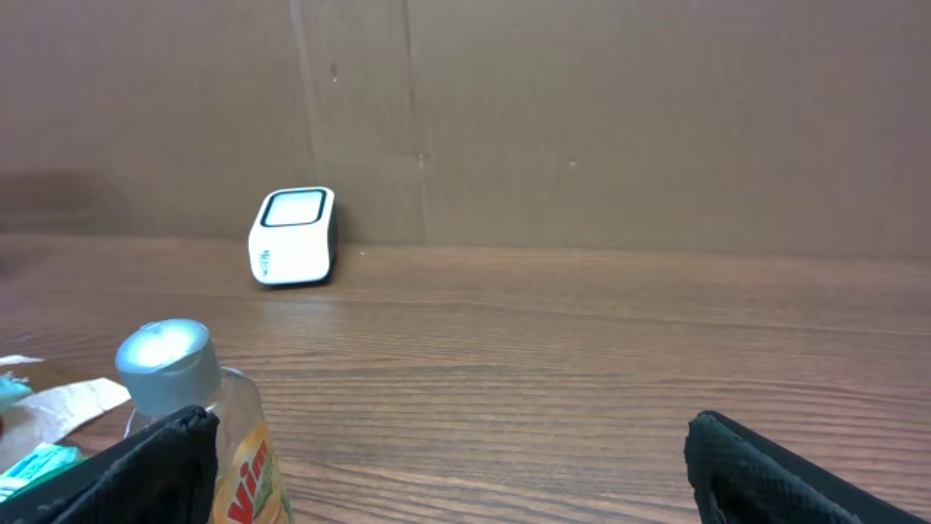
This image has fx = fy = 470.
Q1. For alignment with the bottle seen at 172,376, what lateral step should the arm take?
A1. 10cm to the left.

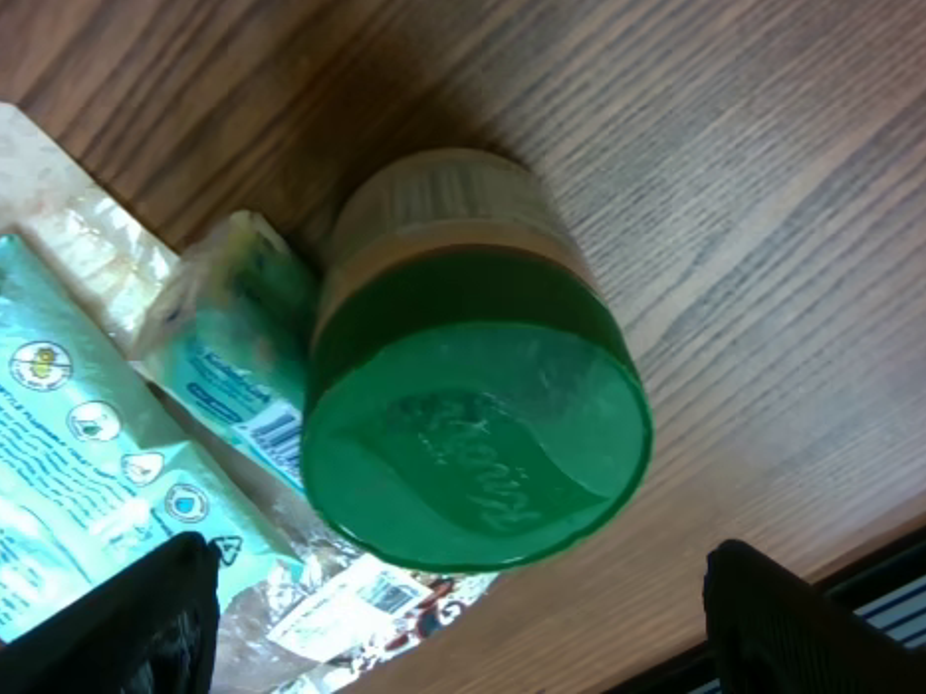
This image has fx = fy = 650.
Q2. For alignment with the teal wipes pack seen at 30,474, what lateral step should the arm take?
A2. 12cm to the left.

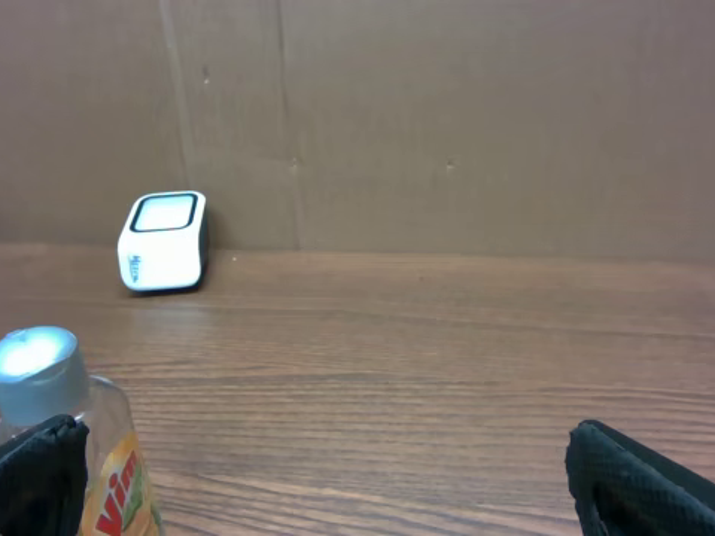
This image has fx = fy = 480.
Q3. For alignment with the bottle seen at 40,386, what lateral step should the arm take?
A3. 10cm to the left.

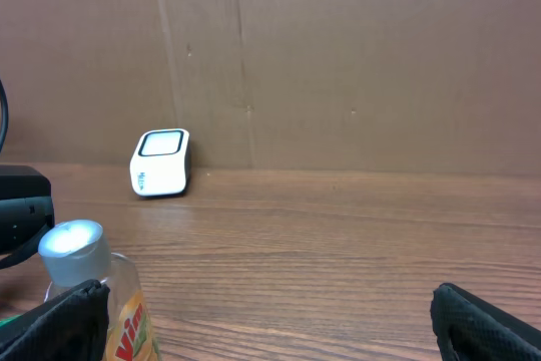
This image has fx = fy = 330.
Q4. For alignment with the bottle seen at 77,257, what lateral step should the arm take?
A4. 10cm to the left.

